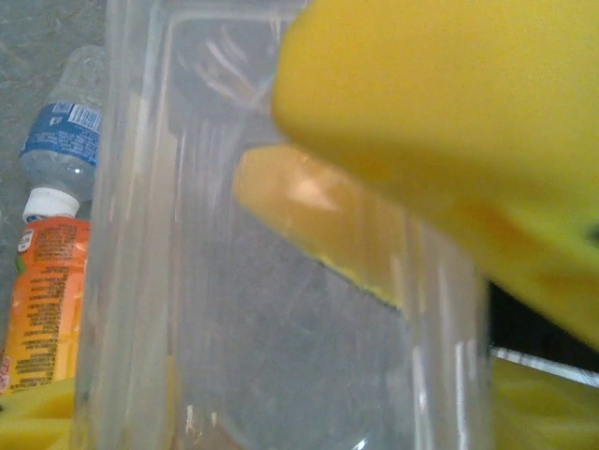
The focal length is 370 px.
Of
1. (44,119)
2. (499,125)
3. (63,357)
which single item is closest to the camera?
(499,125)

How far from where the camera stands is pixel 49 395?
0.071 m

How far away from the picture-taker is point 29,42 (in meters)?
0.346

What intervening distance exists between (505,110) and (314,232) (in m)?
0.064

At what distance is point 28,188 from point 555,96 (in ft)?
1.150

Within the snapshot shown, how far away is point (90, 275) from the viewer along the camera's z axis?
0.786ft

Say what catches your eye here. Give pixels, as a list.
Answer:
- clear straight-walled plastic bottle [282,328]

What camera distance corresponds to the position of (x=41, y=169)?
0.842 ft

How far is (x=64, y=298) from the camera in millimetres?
217

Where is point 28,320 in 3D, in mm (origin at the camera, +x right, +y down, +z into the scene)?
(-153, 54, 210)

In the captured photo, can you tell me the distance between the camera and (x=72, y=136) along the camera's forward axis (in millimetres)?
263

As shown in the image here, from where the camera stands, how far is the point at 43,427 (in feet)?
0.200

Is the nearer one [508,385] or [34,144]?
[508,385]

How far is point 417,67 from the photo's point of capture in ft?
0.121

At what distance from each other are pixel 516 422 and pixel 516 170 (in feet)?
0.194

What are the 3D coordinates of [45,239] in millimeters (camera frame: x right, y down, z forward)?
(-156, 9, 228)

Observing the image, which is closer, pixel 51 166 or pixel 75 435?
pixel 75 435

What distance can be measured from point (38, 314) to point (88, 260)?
0.042m
